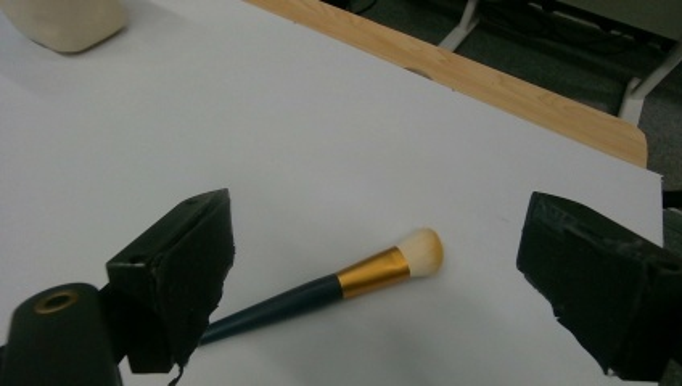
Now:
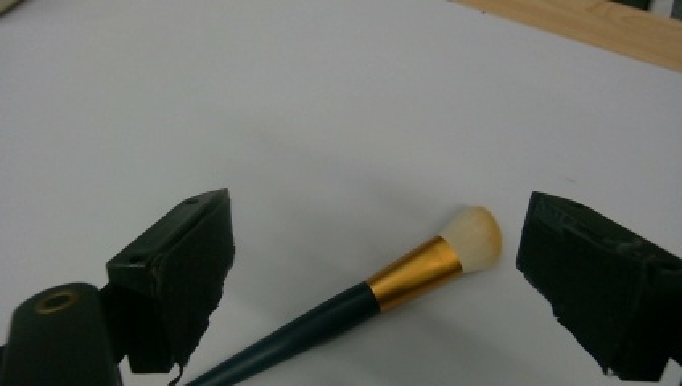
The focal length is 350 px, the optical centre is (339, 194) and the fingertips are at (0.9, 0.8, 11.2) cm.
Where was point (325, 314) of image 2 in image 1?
[300, 293]
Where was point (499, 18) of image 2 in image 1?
[466, 96]
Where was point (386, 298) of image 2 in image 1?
[349, 287]
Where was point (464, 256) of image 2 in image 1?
[412, 262]
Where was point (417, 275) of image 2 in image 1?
[375, 273]
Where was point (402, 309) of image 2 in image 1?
[361, 299]
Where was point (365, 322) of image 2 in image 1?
[330, 305]
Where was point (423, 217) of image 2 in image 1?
[386, 234]
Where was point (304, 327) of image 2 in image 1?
[280, 302]
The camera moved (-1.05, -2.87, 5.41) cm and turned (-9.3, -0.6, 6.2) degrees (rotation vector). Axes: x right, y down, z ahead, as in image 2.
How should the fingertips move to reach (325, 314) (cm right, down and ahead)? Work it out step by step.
Same point in image 1: (300, 293)
Lens distortion: small
With the camera's turn undone = (300, 293) rotated by (9.3, 0.6, -6.2) degrees = (312, 237)
Shift in y = 237 - 314 = -77 px
Pixels from centre = 237 - 194 = 43 px
Depth = (focal length · move down - pixels from centre · move ahead) / shift = (350 · (-2.87) - 43 · 5.41) / (-77) = (-1004.5 - 232.63) / (-77) = -1237.13 / (-77) = 16.1 cm
Right of the camera = (x - centre x) · depth / focal length = (325 - 339) · 16.1 / 350 = -0.6 cm
Down from the camera = (y - centre y) · depth / focal length = (314 - 194) · 16.1 / 350 = 5.5 cm
From the fingertips = (right, down, depth) - fingertips = (-0.6, 5.5, 16.1) - (0.9, 0.8, 11.2) = (-1.5, 4.7, 4.9) cm
Between the fingers? no
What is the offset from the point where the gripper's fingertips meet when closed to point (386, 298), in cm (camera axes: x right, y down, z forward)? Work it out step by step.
Same point in image 1: (349, 287)
Lens distortion: small
With the camera's turn undone = (349, 287) rotated by (9.3, 0.6, -6.2) degrees = (359, 227)
Shift in y = 227 - 298 = -71 px
Pixels from centre = 227 - 194 = 33 px
Depth = (focal length · move down - pixels from centre · move ahead) / shift = (350 · (-2.87) - 33 · 5.41) / (-71) = (-1004.5 - 178.53) / (-71) = -1183.03 / (-71) = 16.7 cm
Right of the camera = (x - centre x) · depth / focal length = (386 - 339) · 16.7 / 350 = 2.2 cm
Down from the camera = (y - centre y) · depth / focal length = (298 - 194) · 16.7 / 350 = 5.0 cm
From the fingertips = (right, down, depth) - fingertips = (2.2, 5.0, 16.7) - (0.9, 0.8, 11.2) = (1.3, 4.2, 5.5) cm
Between the fingers? no
